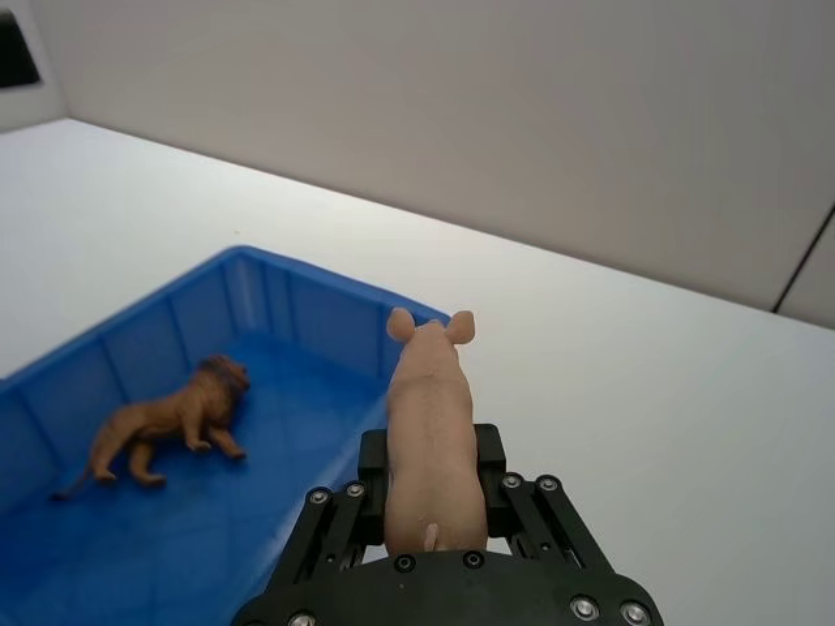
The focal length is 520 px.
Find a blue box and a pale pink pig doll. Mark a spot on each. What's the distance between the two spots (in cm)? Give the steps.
Blue box: pixel (180, 553), depth ≈ 26.1 cm
Pale pink pig doll: pixel (436, 498), depth ≈ 13.9 cm
Gap across the image ≈ 14.6 cm
Depth gap = 26.1 − 13.9 = 12.2 cm
Distance = √(gap across the image² + depth gap²) = √(14.6² + 12.2²) = 19.0 cm
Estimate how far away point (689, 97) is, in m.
0.410
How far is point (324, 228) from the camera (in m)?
0.547
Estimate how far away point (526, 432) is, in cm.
34.9
